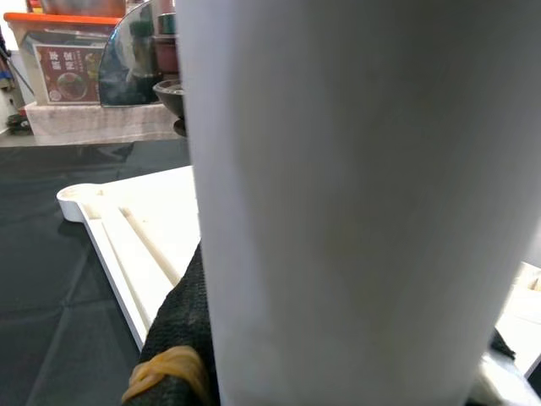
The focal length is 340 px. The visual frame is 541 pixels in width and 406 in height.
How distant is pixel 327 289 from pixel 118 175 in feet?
2.023

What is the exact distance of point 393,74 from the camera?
1.64 inches

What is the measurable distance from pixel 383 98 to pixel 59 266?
422 millimetres

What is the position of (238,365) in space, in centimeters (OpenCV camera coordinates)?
(-0.6, 3.2, 6.5)

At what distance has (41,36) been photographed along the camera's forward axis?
1.070 meters

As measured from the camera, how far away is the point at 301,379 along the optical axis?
0.200 feet

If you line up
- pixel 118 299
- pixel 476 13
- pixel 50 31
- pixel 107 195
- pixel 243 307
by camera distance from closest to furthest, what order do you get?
pixel 476 13, pixel 243 307, pixel 118 299, pixel 107 195, pixel 50 31

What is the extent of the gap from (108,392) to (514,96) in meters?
0.298

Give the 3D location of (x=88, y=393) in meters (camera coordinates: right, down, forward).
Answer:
(-0.132, 0.142, 0.248)

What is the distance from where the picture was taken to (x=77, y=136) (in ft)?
3.838

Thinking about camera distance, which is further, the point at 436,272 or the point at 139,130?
the point at 139,130

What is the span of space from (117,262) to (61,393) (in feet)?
0.384

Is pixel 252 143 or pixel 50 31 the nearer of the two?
pixel 252 143

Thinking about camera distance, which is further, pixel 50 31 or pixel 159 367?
pixel 50 31

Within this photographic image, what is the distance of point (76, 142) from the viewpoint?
3.864ft

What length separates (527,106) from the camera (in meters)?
0.044

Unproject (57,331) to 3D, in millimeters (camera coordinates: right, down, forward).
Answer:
(-184, 116, 296)

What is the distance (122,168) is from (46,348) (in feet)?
1.326

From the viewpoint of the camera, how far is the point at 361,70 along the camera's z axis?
0.138ft

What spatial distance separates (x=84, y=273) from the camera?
0.364m

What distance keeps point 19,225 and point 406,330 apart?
0.523 m

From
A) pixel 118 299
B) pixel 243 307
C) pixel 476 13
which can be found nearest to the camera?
pixel 476 13

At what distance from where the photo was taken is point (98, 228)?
0.387 metres
